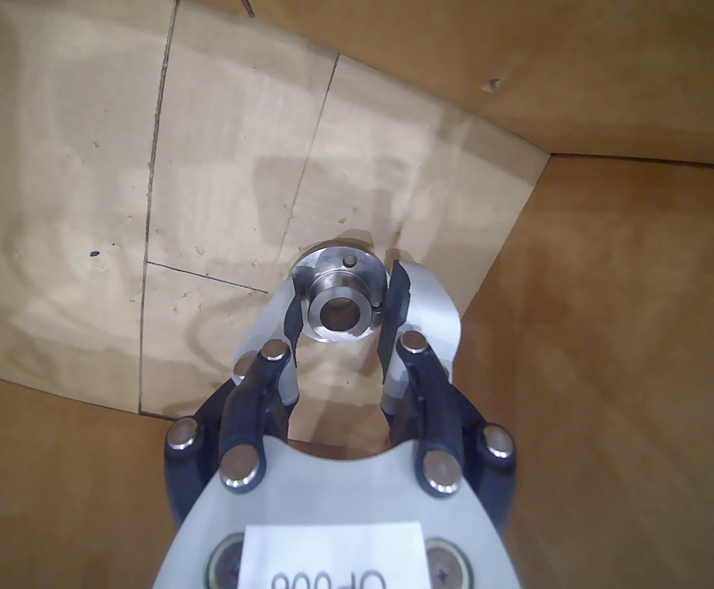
The picture puts point (408, 145) at a depth of 12 centimetres.
The distance between the camera and point (285, 321) comes out to 10 centimetres.
Of point (357, 320) and point (606, 497), the lower depth value goes to point (606, 497).
Going straight from point (357, 320) to point (408, 145) covers 8 centimetres.
The picture puts point (361, 450) at a depth of 21 centimetres.
The camera sees point (591, 479) at a depth of 7 centimetres.
